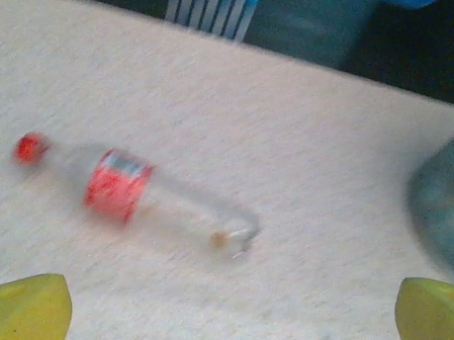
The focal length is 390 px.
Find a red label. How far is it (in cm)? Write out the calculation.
Location: (120, 180)
Edges: (104, 213), (130, 155)
Size in pixels = √((130 - 104)² + (213 - 155)²) = 64 px
Physical size ≈ 5.8 cm
Depth = focal length × physical size / size in pixels = 390 × 5.8 / 64 = 35.3 cm
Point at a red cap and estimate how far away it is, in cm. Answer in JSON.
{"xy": [30, 150], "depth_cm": 35.9}
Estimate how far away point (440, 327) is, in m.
0.075
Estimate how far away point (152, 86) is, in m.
0.506
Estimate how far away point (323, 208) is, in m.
0.477
